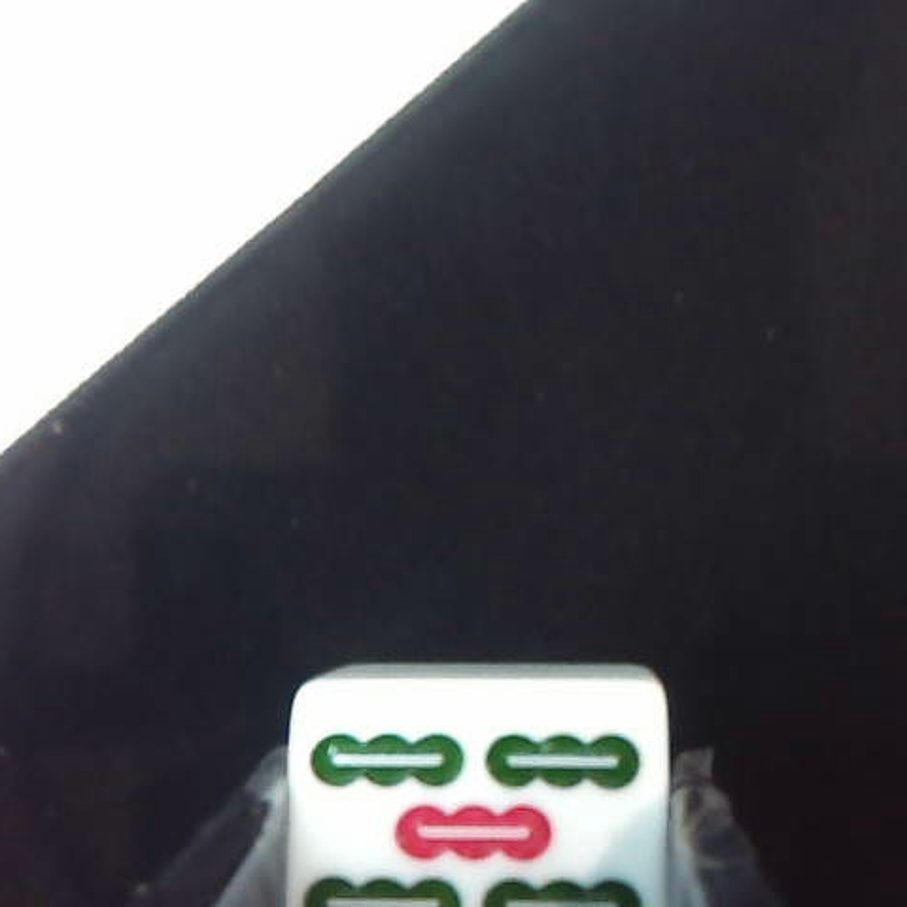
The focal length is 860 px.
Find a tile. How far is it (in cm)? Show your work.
Pixel: (475, 794)
Endpoints: (288, 786), (669, 786)
Size in pixels = 669 − 288 = 381 px
Physical size ≈ 4.3 cm
Depth = focal length × physical size ÷ size in pixels = 860 × 4.3 ÷ 381 = 9.7 cm
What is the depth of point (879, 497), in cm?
12.5
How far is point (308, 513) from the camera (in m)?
0.123
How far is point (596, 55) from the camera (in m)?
0.123
